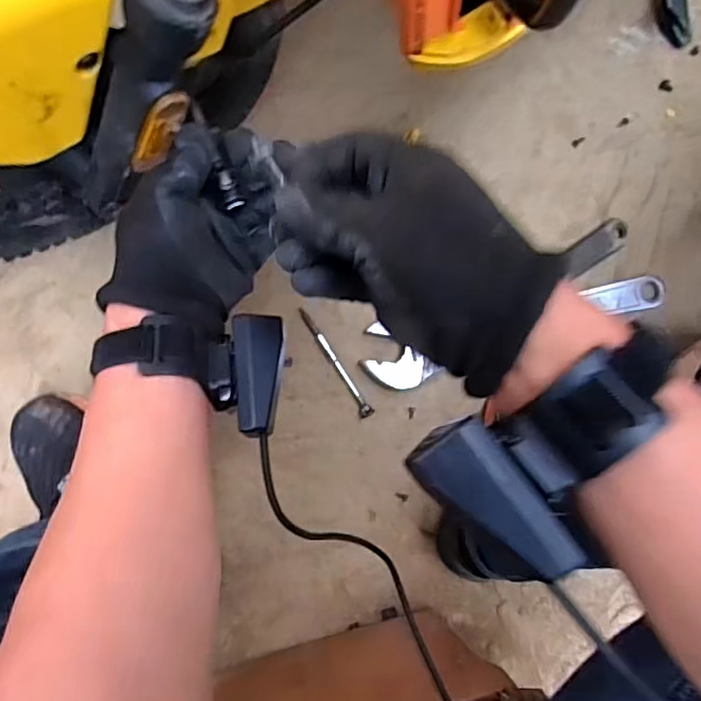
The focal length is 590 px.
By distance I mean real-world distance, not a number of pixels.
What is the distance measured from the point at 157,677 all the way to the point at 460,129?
0.625 metres

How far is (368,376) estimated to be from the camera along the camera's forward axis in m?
0.650

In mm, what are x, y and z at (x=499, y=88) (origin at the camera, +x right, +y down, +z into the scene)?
(171, -302, 691)

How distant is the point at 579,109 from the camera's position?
0.703 meters

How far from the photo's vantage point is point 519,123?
693 mm

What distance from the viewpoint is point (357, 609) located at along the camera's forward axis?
0.641 metres

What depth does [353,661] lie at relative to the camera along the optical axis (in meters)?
0.556

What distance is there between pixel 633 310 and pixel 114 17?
0.609 meters

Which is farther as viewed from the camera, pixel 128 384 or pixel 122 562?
pixel 128 384

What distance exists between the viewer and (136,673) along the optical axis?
0.221 metres

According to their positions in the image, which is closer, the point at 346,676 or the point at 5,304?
the point at 346,676

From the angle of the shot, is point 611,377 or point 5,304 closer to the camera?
point 611,377

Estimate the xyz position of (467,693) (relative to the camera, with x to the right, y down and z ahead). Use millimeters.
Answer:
(92, 272, 458)

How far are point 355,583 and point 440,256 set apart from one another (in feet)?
1.679

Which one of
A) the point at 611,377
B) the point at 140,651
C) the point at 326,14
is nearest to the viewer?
the point at 611,377

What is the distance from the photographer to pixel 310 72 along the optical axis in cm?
67.7

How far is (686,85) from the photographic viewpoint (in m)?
0.725

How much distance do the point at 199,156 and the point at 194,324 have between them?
0.106 m

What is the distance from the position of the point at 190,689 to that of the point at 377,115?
0.605 metres

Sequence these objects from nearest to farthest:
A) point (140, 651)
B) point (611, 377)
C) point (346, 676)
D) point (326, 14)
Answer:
point (611, 377), point (140, 651), point (346, 676), point (326, 14)

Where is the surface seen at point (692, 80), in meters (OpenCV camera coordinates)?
(0.411, -0.324, 0.726)

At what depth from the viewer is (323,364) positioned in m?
0.651

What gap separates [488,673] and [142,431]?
1.231 feet
